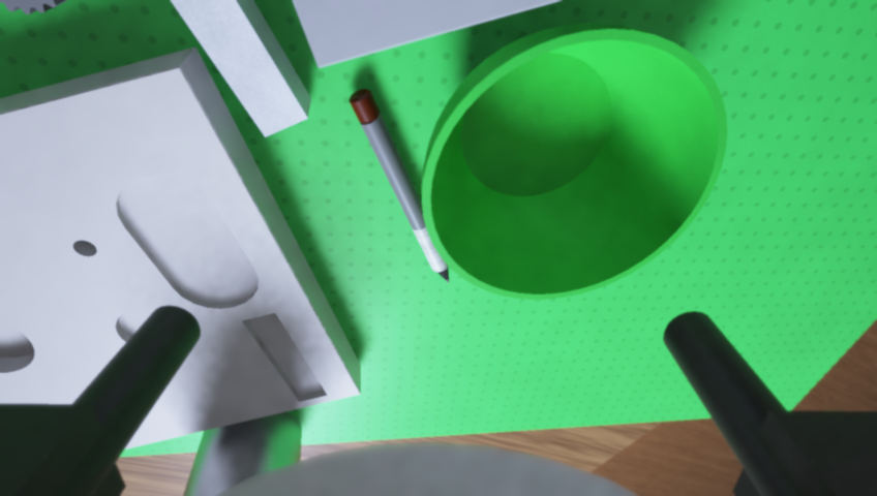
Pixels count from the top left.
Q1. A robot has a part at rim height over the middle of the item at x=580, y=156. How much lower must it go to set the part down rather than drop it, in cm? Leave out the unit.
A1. 4

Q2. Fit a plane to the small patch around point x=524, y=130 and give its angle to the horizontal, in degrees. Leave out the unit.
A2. 0

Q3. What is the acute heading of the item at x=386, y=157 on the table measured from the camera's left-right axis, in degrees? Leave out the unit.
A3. 71

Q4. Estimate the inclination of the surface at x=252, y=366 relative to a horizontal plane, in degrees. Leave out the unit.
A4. 0

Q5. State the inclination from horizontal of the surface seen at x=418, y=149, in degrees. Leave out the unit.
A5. 0

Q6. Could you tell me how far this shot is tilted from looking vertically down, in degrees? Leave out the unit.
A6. 40

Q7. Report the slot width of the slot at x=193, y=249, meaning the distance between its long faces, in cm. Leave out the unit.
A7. 4

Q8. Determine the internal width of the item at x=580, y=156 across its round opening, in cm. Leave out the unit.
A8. 9

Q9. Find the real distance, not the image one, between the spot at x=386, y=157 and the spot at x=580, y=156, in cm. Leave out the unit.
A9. 8

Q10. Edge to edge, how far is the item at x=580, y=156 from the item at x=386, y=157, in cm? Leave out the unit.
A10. 2

